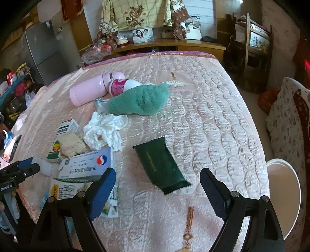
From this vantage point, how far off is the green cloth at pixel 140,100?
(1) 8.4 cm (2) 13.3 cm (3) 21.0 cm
(3)
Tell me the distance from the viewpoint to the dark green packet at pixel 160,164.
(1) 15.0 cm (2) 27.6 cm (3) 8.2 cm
(1)
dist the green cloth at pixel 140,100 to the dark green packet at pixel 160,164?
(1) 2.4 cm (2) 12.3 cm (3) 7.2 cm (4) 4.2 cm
(2)
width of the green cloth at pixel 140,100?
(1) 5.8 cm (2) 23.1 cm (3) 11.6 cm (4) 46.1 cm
(1)
